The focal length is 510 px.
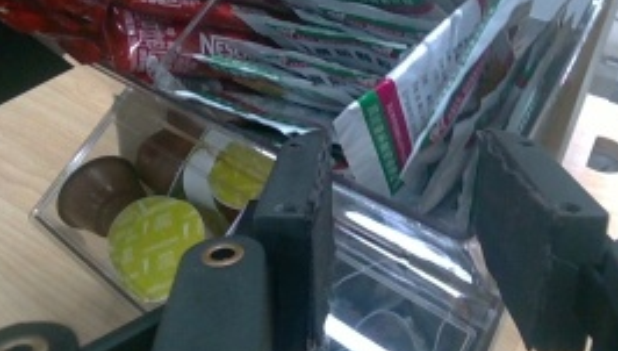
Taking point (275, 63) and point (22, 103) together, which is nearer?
point (275, 63)

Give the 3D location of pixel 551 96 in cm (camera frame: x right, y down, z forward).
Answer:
(6.8, -2.2, 13.3)

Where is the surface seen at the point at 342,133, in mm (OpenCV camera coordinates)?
(11, -13, 156)

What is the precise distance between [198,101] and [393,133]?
0.228ft

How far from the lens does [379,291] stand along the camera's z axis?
0.833 ft

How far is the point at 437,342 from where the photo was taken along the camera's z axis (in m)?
0.227

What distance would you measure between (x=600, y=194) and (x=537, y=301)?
37.7cm

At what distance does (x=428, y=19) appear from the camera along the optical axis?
7.06 inches

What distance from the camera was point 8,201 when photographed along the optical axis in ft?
1.490

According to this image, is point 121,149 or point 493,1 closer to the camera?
point 493,1

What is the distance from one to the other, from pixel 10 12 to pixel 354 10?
134mm

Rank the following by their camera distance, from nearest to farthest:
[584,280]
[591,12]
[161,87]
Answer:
[584,280] → [591,12] → [161,87]

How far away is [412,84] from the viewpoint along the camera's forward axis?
0.547 feet

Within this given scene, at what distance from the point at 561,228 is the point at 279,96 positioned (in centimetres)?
13.4

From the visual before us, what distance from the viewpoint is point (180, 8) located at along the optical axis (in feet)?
0.612

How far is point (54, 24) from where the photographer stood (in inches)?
7.89

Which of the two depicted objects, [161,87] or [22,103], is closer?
[161,87]

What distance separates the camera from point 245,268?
6.9 centimetres

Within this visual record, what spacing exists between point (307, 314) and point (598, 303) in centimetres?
4.1

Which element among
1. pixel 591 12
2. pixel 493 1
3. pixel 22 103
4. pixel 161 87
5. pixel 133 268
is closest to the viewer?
pixel 591 12

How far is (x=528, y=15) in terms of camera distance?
16.0 cm

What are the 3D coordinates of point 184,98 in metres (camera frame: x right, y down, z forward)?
(-0.043, -0.027, 0.183)

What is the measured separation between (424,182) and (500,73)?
47 mm
